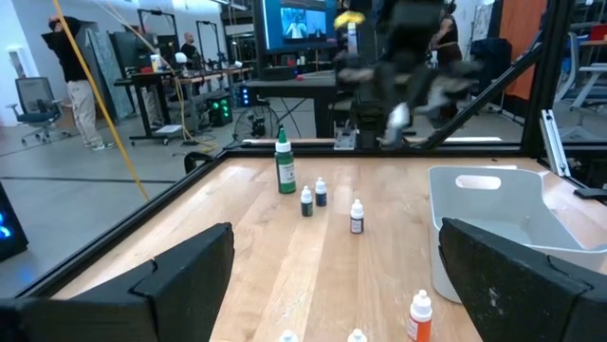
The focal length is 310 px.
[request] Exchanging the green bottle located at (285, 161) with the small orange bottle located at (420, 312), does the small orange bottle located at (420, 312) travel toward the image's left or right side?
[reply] left
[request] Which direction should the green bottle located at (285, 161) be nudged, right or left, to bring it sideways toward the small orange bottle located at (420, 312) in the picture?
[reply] right
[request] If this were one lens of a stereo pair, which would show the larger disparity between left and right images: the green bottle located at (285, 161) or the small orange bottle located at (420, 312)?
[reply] the small orange bottle
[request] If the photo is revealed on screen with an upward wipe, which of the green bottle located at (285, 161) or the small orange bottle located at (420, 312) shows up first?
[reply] the small orange bottle
